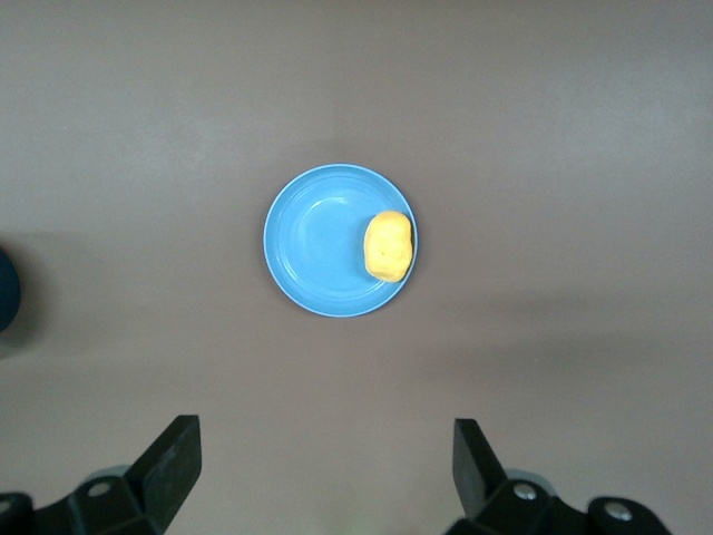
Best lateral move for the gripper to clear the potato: left.
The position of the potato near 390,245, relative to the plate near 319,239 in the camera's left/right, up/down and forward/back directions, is 9.2 cm right, 1.2 cm down and 4.7 cm back.
